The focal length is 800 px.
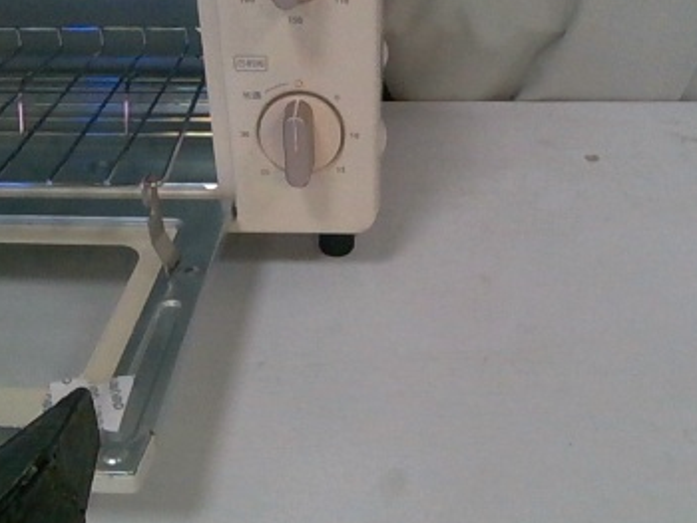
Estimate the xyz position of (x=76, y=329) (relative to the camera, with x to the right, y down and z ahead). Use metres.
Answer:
(-0.119, 0.030, 0.347)

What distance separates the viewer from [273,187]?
0.35m

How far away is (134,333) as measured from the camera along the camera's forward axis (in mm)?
283

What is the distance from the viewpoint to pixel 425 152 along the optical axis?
0.50 metres

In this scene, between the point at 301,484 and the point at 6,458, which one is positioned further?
the point at 301,484

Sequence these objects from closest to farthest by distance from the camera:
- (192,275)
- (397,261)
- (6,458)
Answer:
(6,458) < (192,275) < (397,261)

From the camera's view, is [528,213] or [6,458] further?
[528,213]

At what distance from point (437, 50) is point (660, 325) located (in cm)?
25.9

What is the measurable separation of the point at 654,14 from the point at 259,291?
0.33 metres

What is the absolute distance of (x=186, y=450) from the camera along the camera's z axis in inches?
11.50

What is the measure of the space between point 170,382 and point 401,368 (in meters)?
0.11

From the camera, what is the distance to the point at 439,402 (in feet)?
1.03

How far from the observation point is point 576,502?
0.905 feet

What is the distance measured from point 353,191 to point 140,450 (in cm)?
15.7

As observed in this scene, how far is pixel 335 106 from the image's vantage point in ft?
1.07

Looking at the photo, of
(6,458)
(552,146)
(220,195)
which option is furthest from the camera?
(552,146)

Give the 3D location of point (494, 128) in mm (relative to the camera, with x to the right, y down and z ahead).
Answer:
(98, -90, 529)

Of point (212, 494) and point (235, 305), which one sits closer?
point (212, 494)

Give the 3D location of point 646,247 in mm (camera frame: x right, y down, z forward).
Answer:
(154, -7, 412)

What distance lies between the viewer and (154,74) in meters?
0.48

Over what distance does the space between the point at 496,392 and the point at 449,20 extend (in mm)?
290

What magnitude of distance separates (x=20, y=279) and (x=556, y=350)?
249 mm

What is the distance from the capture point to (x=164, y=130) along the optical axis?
42.0cm
